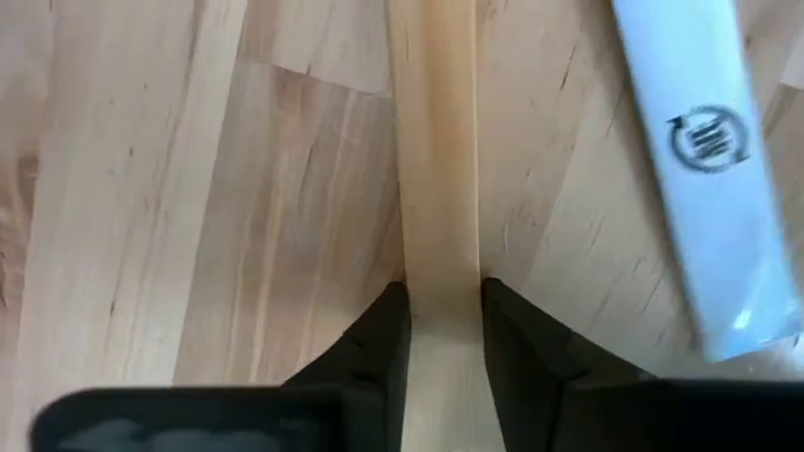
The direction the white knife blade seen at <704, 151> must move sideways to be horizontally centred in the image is left.
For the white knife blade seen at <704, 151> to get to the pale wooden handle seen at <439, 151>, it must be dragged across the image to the left.
